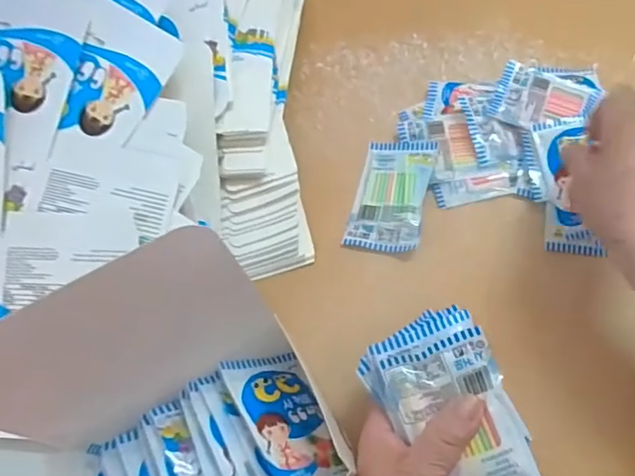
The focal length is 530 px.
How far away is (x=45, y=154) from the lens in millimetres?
428

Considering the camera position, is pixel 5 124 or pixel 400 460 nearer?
pixel 400 460

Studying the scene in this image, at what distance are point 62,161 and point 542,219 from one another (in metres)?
0.364

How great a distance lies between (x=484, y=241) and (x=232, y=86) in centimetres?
23.7

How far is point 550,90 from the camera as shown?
44.4 centimetres

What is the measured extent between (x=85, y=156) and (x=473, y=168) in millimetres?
296

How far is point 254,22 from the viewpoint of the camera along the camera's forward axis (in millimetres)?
493

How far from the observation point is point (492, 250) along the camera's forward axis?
0.417 metres

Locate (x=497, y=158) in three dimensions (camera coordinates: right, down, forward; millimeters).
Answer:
(155, -67, 433)

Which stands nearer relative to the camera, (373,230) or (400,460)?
(400,460)

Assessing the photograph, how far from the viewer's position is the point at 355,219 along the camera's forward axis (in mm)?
446

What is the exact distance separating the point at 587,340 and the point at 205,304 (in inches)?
11.02

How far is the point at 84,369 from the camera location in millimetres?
283

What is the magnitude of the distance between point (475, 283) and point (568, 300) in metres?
0.075

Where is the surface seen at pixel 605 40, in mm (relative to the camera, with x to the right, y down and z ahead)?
(288, -196, 494)

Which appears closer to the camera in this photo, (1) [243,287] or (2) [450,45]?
(1) [243,287]

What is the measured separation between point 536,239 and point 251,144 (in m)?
0.241

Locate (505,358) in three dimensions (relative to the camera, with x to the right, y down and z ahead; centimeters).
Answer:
(15.2, 9.7, 39.7)

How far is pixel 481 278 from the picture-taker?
415 mm

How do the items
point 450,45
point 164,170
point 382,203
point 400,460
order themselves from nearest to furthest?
point 400,460 < point 164,170 < point 382,203 < point 450,45

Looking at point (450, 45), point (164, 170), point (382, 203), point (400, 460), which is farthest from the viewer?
point (450, 45)

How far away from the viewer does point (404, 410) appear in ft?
0.984

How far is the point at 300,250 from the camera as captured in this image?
1.415 feet
